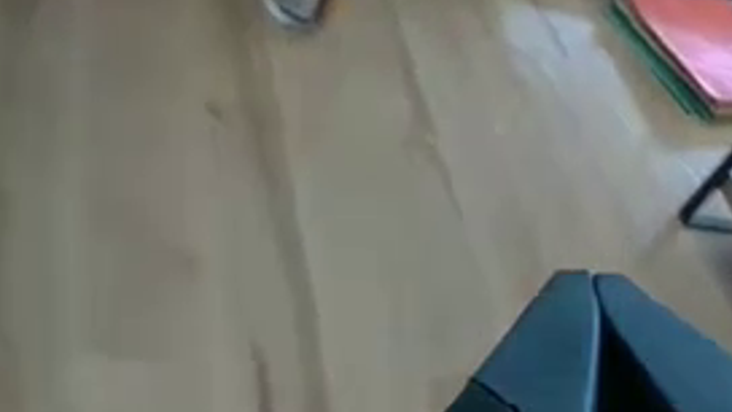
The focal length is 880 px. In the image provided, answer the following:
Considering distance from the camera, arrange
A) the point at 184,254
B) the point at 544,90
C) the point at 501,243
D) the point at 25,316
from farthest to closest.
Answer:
the point at 544,90 > the point at 501,243 > the point at 184,254 > the point at 25,316

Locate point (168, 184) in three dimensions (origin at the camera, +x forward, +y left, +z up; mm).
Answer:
(386, 81, 9)

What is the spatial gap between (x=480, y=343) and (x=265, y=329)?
0.315 feet

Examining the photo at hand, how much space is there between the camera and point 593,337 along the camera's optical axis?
0.274ft

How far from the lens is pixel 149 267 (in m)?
0.354

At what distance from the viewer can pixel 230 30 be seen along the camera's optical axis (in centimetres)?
47.1

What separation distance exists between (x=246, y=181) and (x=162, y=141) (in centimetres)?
4.0

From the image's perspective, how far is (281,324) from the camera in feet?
1.173

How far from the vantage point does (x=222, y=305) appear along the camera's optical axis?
35.4 centimetres

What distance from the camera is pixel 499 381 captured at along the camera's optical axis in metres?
0.075

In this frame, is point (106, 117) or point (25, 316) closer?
point (25, 316)

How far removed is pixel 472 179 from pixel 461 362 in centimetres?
11.9

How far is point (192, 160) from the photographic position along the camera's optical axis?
0.400m

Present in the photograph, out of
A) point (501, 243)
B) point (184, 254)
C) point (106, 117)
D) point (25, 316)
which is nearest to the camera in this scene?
point (25, 316)

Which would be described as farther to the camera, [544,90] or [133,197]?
[544,90]

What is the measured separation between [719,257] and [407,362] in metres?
0.238

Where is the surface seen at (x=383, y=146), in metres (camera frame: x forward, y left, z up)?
(0.454, -0.011, 0.031)

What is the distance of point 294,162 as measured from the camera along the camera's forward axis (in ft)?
1.384

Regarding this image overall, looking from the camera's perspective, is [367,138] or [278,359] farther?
[367,138]

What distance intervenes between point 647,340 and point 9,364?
0.271 metres

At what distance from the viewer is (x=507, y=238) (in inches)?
17.37

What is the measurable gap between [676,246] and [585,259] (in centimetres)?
7.8

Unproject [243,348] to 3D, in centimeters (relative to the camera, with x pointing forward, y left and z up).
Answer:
(34.4, 4.4, -5.4)
